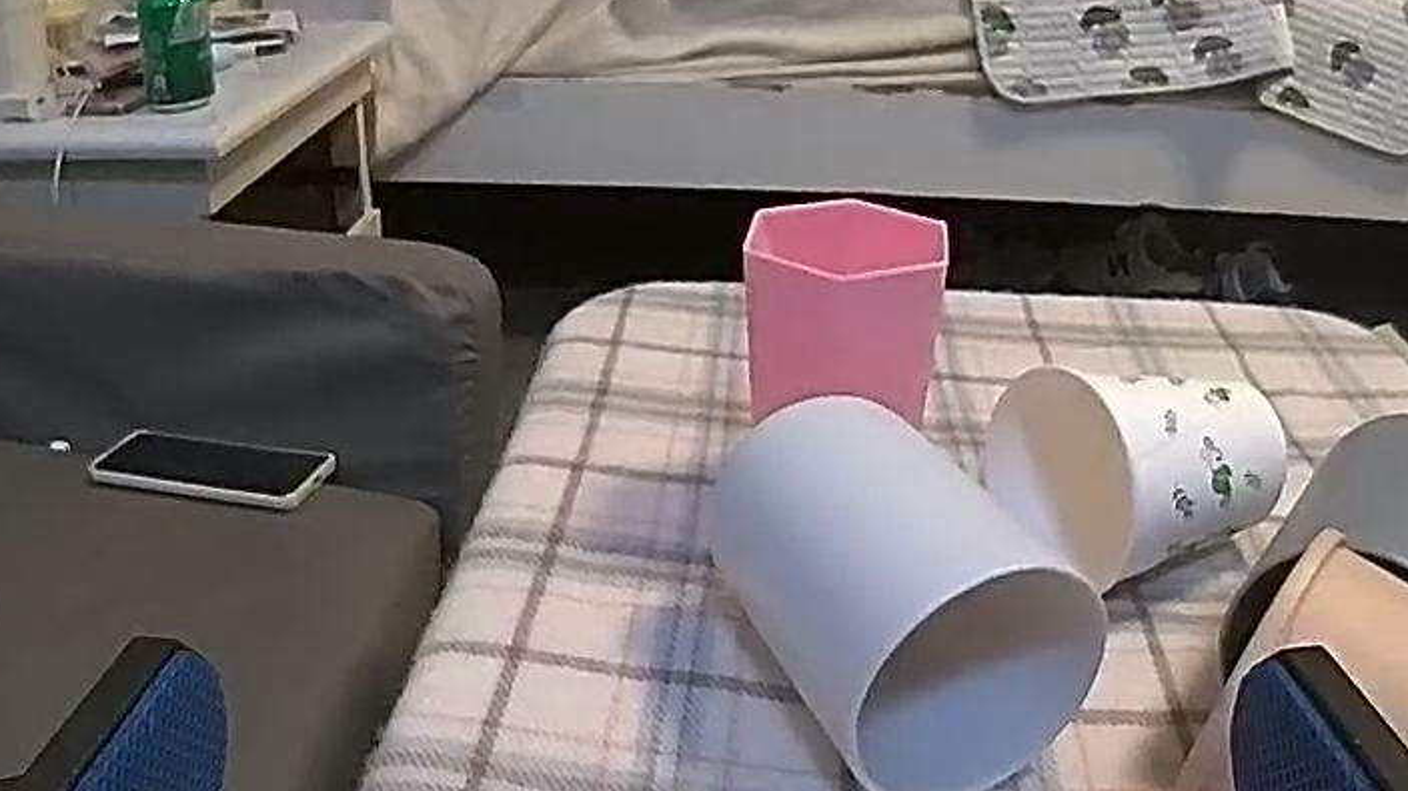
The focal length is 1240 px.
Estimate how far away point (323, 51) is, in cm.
124.2
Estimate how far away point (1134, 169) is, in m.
1.473
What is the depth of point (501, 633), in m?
0.345
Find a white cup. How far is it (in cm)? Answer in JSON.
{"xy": [1120, 473], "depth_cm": 33.4}
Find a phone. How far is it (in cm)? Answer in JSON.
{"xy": [241, 473], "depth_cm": 76.5}
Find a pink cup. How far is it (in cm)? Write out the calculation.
Location: (808, 337)
Opposite edges: (747, 305), (937, 315)
Size in pixels = √((937 − 747)² + (315 − 305)²) = 190 px
True size ≈ 5.8 cm
Depth = focal length × true size / size in pixels = 1240 × 5.8 / 190 = 37.9 cm
